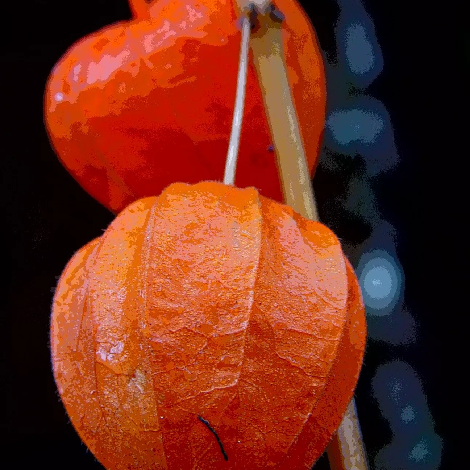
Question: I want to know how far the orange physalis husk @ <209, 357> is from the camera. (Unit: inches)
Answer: Roughly 4.8 in from the viewpoint.

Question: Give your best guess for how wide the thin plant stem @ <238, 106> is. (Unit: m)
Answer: I'd put it at 0.001 m.

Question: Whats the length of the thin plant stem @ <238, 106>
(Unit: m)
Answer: Looks like 0.023 m.

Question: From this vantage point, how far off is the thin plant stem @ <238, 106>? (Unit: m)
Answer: 0.136 m.

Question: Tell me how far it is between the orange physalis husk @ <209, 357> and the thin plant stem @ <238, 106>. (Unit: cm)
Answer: It's about 3.6 cm.

